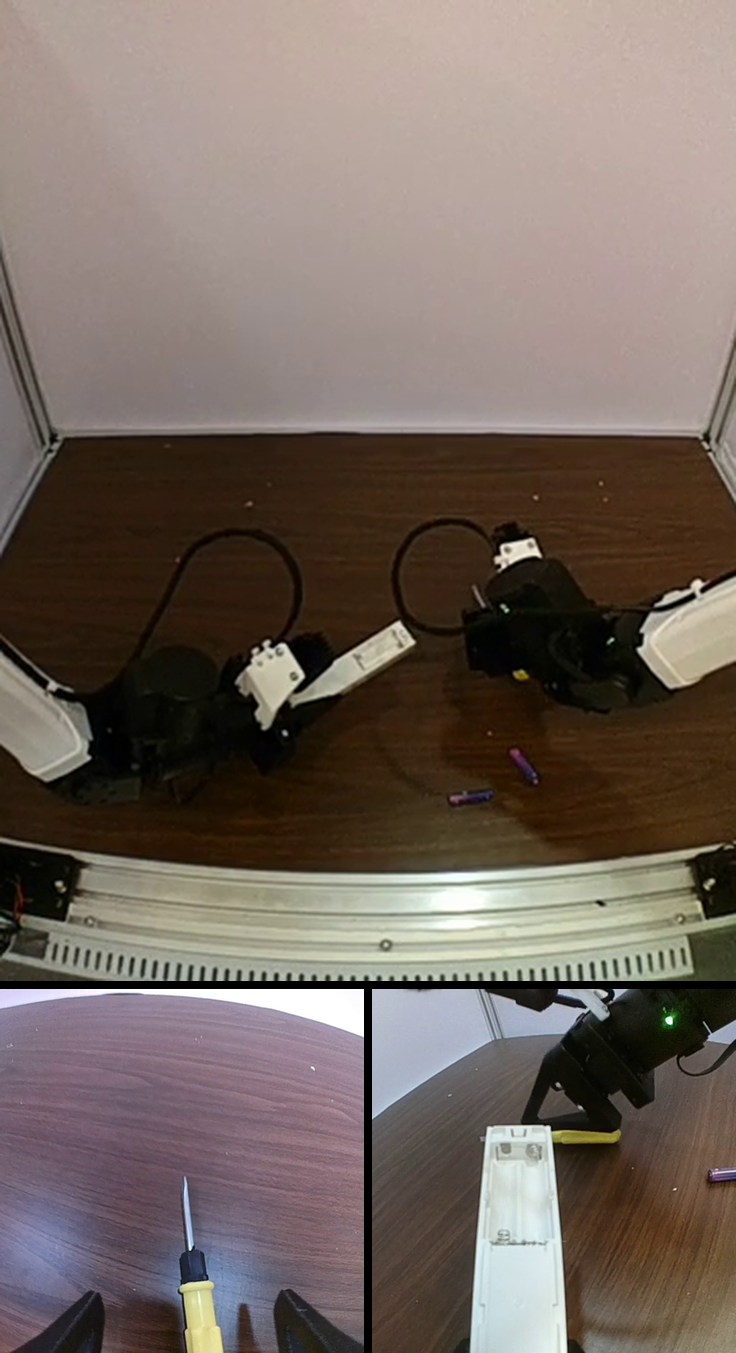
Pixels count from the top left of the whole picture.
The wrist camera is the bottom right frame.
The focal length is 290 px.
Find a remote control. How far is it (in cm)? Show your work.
Pixel: (518, 1245)
Opposite edges: (475, 1263), (562, 1263)
Span in the image = 562 - 475 = 87 px
Real span ≈ 2.9 cm
Depth = focal length · real span / span in the image = 290 · 2.9 / 87 = 9.7 cm
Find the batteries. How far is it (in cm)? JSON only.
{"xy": [732, 1173], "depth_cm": 18.9}
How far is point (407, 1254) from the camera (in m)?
0.235
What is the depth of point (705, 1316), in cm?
13.5
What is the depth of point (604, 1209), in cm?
21.3
